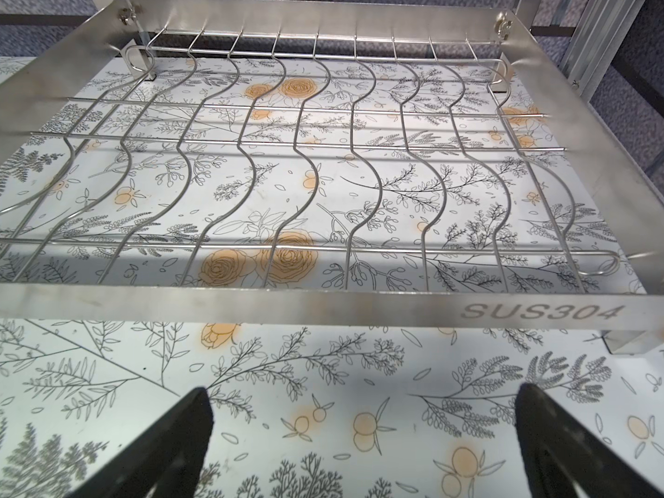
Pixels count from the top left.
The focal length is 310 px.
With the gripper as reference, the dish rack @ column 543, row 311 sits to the right.
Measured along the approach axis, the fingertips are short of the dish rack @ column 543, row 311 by 4.4 cm.
